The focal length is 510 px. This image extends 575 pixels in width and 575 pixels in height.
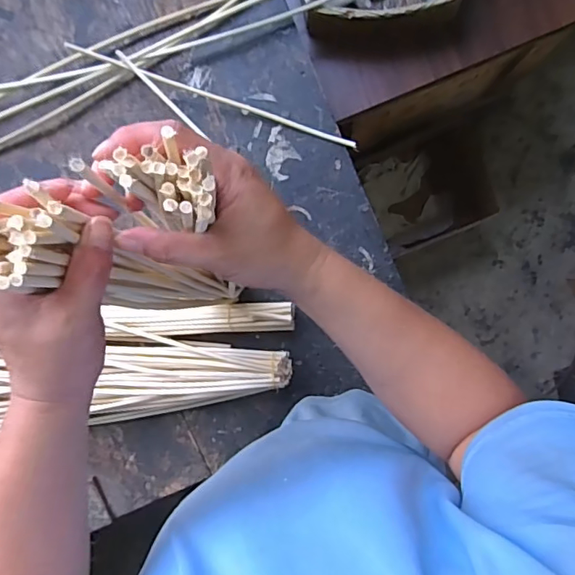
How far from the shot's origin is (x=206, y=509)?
1.372ft

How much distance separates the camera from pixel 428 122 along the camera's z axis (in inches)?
46.24

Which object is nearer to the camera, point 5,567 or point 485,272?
point 5,567

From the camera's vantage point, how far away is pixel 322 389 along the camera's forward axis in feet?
2.50

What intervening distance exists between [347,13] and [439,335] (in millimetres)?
547

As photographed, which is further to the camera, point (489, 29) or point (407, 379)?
point (489, 29)

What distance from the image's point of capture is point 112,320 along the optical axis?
0.74m

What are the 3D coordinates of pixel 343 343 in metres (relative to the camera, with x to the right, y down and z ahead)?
(0.047, 0.045, 0.389)

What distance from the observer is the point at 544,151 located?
4.238 feet

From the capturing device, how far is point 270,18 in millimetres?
737

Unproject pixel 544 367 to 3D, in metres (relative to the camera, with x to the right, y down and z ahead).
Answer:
(0.740, 0.230, 1.330)

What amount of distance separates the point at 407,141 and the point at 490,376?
0.98m

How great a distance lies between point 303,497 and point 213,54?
623mm

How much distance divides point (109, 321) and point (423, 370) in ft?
1.64

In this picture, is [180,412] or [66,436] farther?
[180,412]

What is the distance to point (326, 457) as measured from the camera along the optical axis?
429 mm

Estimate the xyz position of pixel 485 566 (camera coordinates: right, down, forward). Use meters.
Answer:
(0.095, 0.133, 0.221)

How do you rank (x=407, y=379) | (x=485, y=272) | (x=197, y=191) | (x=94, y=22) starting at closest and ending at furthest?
(x=197, y=191), (x=407, y=379), (x=94, y=22), (x=485, y=272)

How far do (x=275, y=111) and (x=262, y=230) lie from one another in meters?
0.46

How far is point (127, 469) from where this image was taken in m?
0.79

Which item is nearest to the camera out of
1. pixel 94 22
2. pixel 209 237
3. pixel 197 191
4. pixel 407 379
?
pixel 197 191

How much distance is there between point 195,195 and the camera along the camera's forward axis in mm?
290

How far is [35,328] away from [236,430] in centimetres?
49.7
